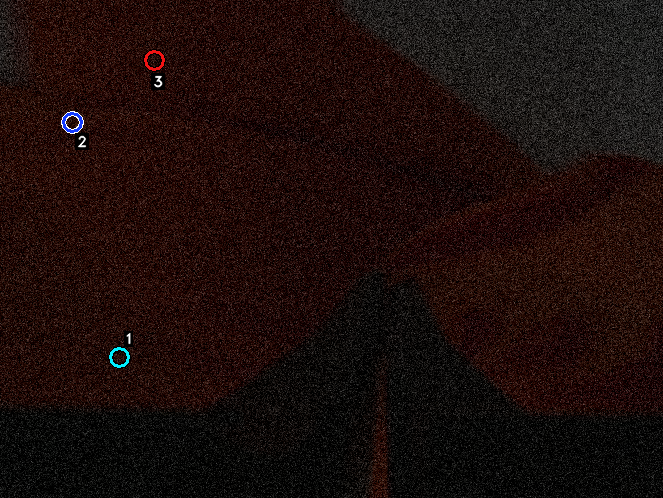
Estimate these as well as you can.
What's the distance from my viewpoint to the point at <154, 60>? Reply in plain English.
I'd estimate 33.1 centimetres.
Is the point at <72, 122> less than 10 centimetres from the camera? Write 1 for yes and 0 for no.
0
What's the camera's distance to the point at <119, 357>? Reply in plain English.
Close to 36.1 centimetres.
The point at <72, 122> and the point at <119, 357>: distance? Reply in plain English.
approx 11.5 centimetres
